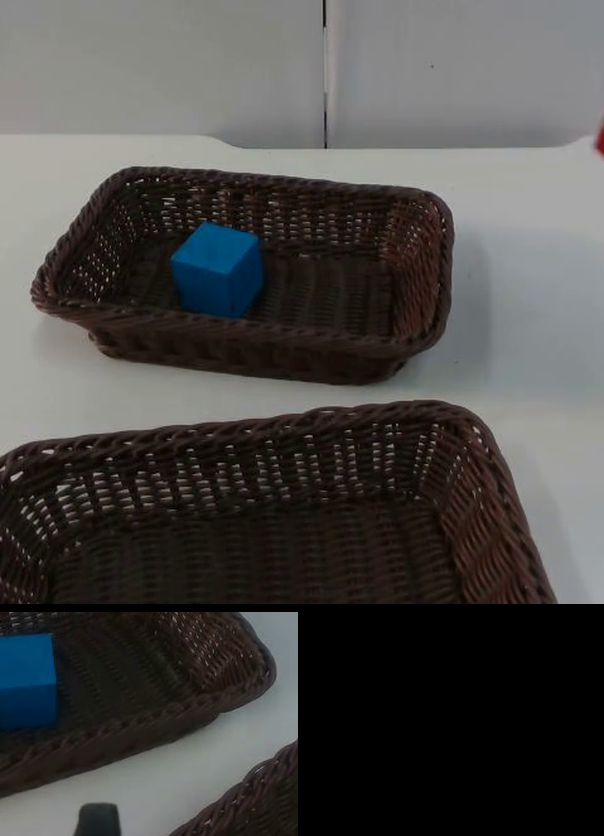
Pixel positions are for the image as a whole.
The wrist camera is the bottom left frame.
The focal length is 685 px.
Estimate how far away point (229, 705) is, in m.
0.477
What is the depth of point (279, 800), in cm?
44.3
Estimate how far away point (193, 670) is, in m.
0.558
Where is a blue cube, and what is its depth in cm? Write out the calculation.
Location: (20, 680)
Edge pixels: (17, 636), (25, 728)
Apparent size = sqrt((25 - 17)**2 + (728 - 636)**2) = 92 px
Real size ~ 7.0 cm
Distance from the camera = focal length * real size / apparent size = 685 * 7.0 / 92 = 52.1 cm
